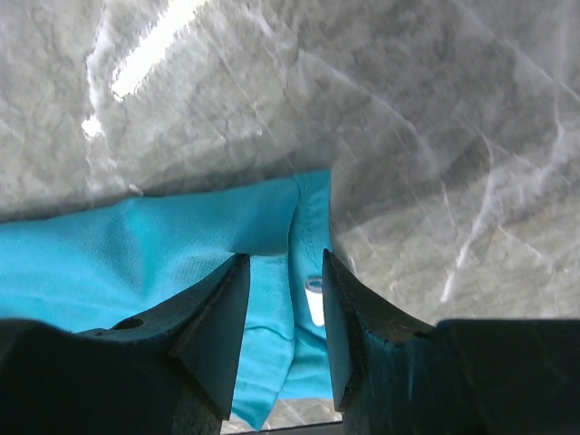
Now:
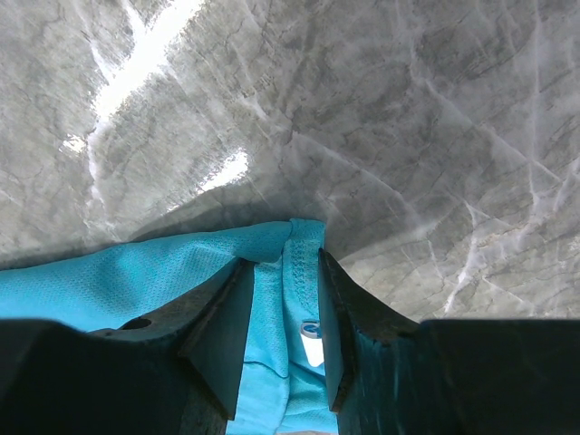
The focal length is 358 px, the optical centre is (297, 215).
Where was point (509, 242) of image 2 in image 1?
[529, 184]
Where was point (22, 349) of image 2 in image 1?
on the gripper
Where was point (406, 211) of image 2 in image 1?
[418, 146]
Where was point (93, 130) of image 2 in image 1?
[92, 50]
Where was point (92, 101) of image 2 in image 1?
[90, 16]
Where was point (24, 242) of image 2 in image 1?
[28, 183]
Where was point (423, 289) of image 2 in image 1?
[435, 239]
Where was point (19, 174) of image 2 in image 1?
[19, 104]
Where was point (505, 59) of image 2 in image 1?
out of view
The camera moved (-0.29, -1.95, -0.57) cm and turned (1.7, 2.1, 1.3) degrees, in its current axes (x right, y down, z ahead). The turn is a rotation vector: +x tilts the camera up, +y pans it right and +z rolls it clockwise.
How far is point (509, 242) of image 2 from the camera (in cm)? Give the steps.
In image 1: (529, 184)
Lens distortion: small
With the camera's turn undone = (529, 184) rotated by (-1.7, -2.1, -1.3) degrees = (510, 190)
Shift in y = 190 - 242 = -52 px
Pixels from centre = 190 - 215 = -25 px
Depth = (focal length * move down - pixels from centre * move ahead) / shift = (358 * (-1.95) - (-25) * (-0.57)) / (-52) = (-698.1 - 14.25) / (-52) = -712.35 / (-52) = 13.7 cm
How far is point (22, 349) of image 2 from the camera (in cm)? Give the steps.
In image 1: it moves with the camera, so can't triangulate
Depth by eye ~ 3.2 cm
